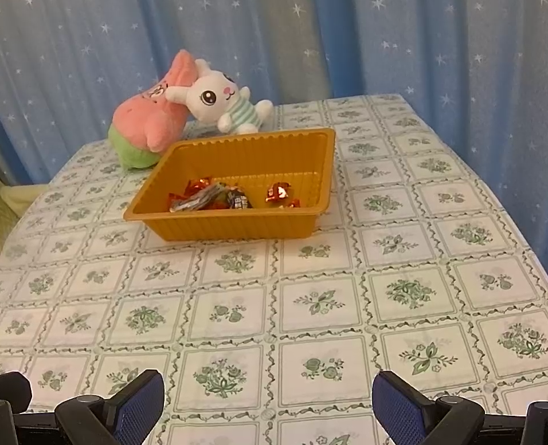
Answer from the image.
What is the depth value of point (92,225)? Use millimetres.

The depth of point (92,225) is 669 mm.

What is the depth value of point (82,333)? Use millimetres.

The depth of point (82,333) is 469 mm.

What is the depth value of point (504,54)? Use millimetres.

The depth of point (504,54) is 842 mm.

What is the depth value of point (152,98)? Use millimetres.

The depth of point (152,98) is 783 mm.

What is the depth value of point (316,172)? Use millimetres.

The depth of point (316,172) is 669 mm.

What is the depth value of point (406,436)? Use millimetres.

The depth of point (406,436) is 96 mm.

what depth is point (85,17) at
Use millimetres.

The z-distance from the camera to point (85,17) is 1028 mm.

